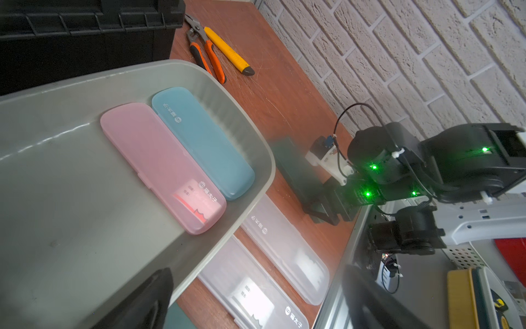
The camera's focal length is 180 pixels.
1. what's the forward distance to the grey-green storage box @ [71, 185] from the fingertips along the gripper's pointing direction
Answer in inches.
Approx. 5.2 in.
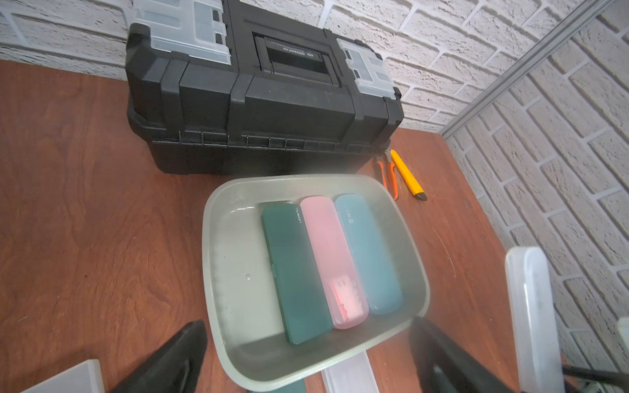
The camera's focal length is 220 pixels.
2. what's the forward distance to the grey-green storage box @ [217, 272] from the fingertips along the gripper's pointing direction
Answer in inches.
Approx. 7.1 in.
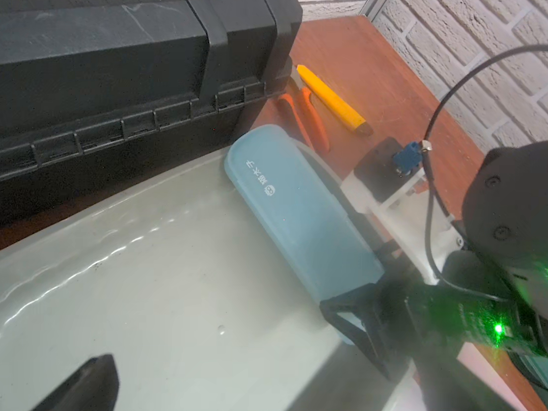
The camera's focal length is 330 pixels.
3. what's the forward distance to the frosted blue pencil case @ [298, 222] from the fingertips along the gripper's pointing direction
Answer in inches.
Approx. 7.6 in.
